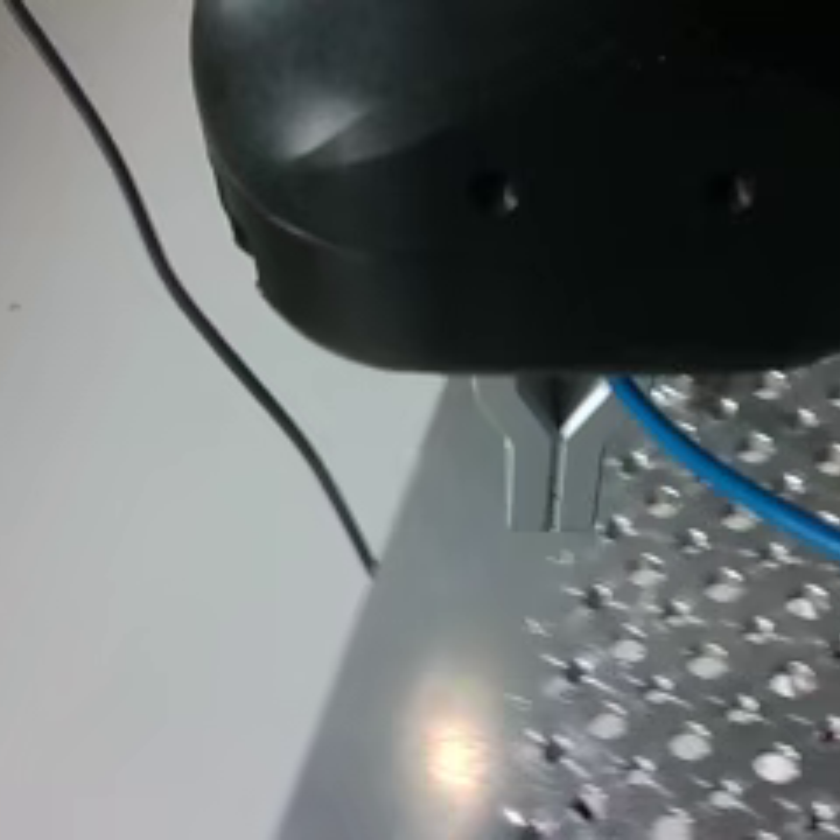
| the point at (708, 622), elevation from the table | 0.0 cm |
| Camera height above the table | 25.9 cm |
